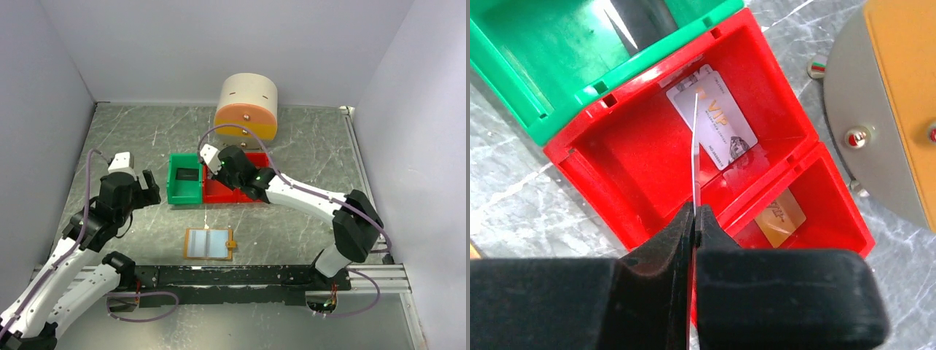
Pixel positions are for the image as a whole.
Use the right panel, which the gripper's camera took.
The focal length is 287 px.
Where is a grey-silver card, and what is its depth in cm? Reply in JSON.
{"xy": [715, 128], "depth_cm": 28.4}
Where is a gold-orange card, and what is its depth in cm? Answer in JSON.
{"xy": [779, 217], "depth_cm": 31.3}
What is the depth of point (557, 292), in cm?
3.1
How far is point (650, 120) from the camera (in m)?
0.26
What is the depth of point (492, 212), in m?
0.23
